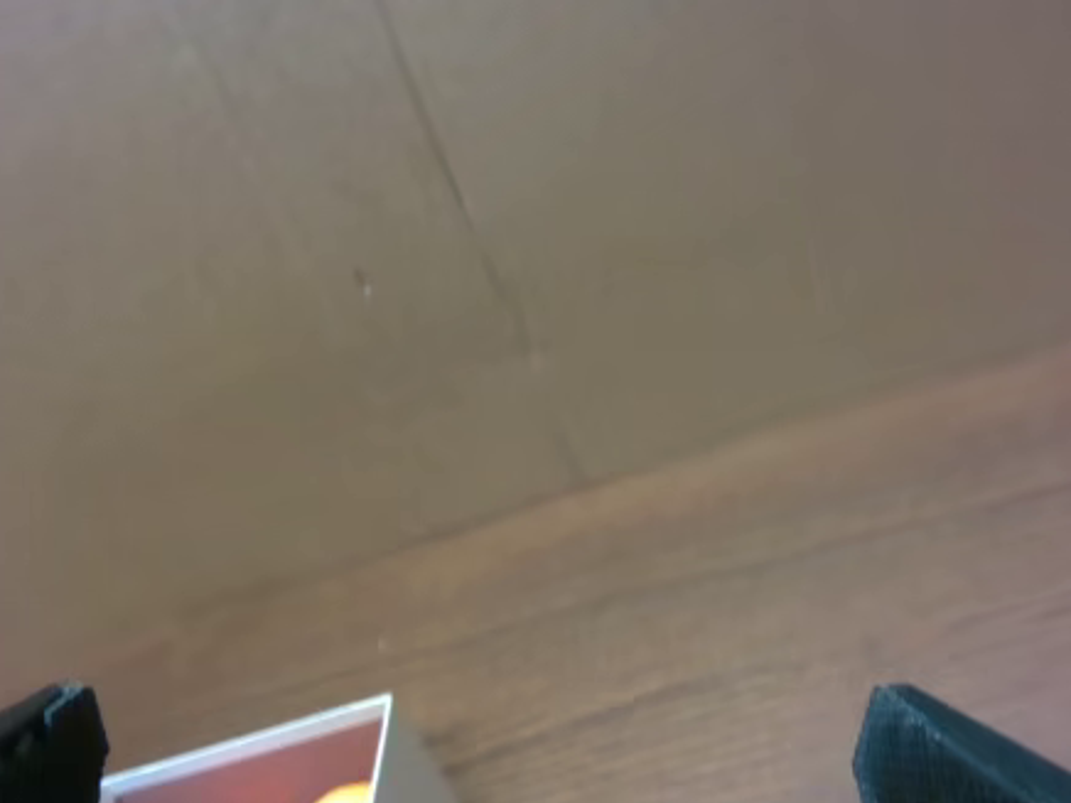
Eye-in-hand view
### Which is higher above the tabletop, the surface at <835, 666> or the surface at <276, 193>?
The surface at <276, 193>

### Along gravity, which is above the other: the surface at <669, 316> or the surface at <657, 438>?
The surface at <669, 316>

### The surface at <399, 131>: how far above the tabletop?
33 cm

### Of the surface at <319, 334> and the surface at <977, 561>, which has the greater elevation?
The surface at <319, 334>

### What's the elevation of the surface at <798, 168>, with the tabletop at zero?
19 cm

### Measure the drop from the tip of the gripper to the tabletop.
27 cm

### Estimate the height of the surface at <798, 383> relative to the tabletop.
3 cm

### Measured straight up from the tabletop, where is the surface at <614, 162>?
25 cm

